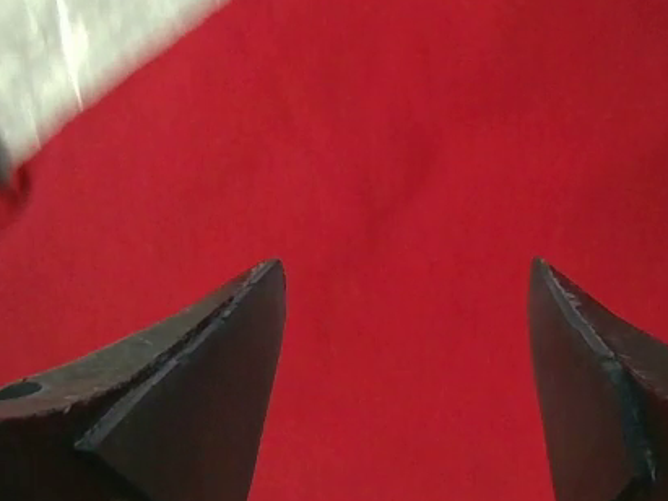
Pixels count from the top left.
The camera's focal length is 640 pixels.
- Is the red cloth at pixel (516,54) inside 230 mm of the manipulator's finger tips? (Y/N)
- Y
